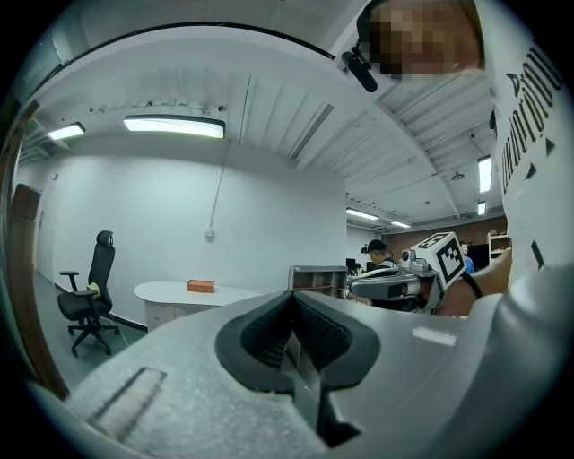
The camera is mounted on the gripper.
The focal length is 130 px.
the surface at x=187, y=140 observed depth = 1.40 meters
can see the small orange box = yes
